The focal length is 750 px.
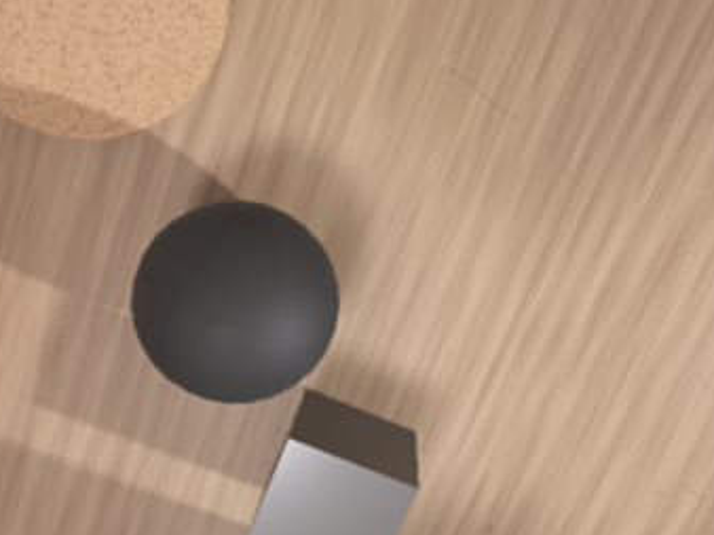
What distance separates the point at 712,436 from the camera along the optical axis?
24.4 centimetres

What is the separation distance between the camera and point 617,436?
0.246m

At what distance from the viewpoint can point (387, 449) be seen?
228 millimetres

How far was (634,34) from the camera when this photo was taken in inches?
8.70

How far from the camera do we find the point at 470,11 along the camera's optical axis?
0.222 m

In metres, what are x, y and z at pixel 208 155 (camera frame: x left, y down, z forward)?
(0.045, -0.034, 0.235)

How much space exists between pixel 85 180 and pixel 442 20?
4.66 inches

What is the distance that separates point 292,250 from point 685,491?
0.529ft

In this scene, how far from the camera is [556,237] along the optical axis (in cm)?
23.4

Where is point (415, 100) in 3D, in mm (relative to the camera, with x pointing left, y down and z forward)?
(-18, -50, 228)

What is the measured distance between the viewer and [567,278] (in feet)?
0.776

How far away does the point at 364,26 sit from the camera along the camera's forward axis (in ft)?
0.738

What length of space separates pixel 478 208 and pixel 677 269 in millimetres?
67
